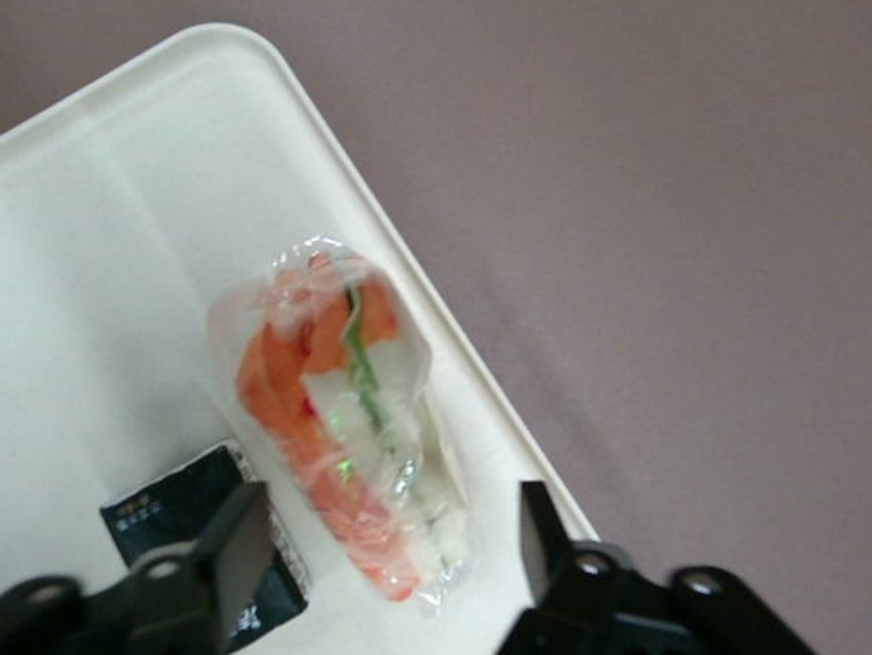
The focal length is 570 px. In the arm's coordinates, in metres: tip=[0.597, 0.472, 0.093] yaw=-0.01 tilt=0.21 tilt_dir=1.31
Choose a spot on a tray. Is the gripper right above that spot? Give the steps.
Tray: pixel (134, 244)
Going straight down, the gripper lands at: (399, 474)
Gap right in the picture ≈ -0.118 m
Gap up in the picture ≈ 0.090 m
Picture right, in the arm's axes = (cos(yaw), sin(yaw)) = (cos(-0.01), sin(-0.01)) = (1.000, -0.010)
Picture up, in the arm's axes = (-sin(yaw), cos(yaw)) = (0.010, 1.000)
Move = gap right × picture right + gap up × picture up = -0.118 × (1.000, -0.010) + 0.090 × (0.010, 1.000) = (-0.117, 0.091) m
Target = tip + move = (0.597, 0.472) + (-0.117, 0.091) = (0.480, 0.563) m
Distance to move = √((-0.117)² + 0.091²) = 0.148 m
Lined up (within 0.02 m)? 0.148 ≥ 0.02, so no
